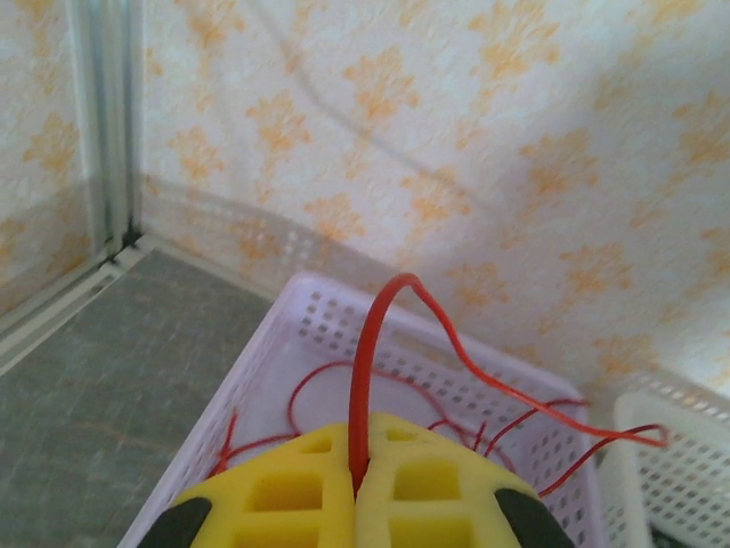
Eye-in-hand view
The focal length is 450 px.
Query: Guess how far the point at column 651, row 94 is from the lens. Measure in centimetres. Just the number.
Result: 28.3
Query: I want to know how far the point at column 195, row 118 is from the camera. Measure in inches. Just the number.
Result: 15.5
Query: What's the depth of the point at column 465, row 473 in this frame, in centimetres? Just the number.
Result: 6.8
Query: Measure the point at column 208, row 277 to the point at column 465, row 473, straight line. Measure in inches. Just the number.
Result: 16.2
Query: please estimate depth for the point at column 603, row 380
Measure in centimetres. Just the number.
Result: 41.3
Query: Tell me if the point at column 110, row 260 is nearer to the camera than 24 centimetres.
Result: nope
